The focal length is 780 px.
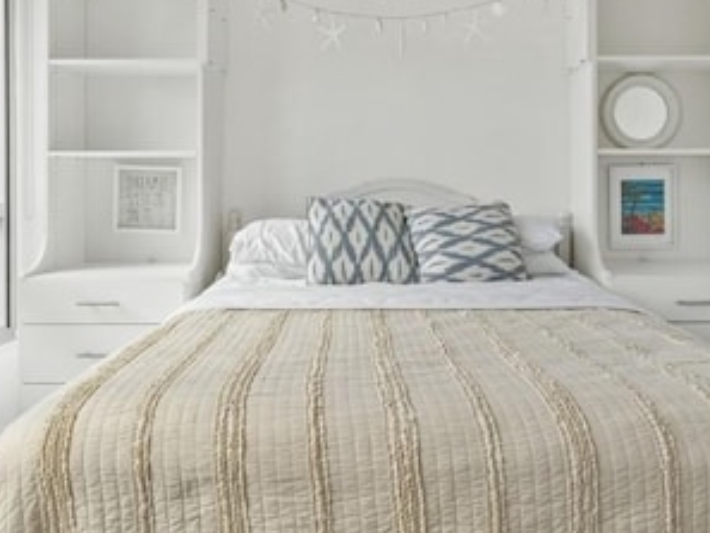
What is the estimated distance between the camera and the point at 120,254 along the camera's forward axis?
3.60m

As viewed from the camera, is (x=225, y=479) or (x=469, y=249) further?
(x=469, y=249)

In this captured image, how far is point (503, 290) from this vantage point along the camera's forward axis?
2616 mm

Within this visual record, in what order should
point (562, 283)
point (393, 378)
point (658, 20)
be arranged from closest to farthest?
1. point (393, 378)
2. point (562, 283)
3. point (658, 20)

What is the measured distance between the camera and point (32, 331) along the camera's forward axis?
10.1 ft

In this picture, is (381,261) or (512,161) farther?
(512,161)

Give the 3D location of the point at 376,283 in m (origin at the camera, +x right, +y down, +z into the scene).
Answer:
(0.08, 0.05, 2.83)

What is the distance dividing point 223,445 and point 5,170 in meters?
2.55

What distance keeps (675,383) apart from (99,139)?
2.84m

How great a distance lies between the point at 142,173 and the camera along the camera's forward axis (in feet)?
11.7

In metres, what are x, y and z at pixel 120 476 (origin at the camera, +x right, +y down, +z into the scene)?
(-0.38, 0.33, 1.32)

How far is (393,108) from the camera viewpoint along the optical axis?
3.45 metres

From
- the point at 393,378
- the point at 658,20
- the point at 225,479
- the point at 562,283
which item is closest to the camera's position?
the point at 225,479

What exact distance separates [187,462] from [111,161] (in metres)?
2.52

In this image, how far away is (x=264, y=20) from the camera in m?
3.42

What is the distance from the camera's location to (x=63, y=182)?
3.34m

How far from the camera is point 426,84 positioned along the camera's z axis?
3.43 metres

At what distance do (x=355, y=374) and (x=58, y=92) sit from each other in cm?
225

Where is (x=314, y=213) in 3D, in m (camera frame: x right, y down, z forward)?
(-0.15, -0.21, 3.00)

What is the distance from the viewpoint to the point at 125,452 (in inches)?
52.5

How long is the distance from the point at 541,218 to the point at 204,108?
148cm

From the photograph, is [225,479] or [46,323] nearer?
[225,479]

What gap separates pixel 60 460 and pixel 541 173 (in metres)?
2.59
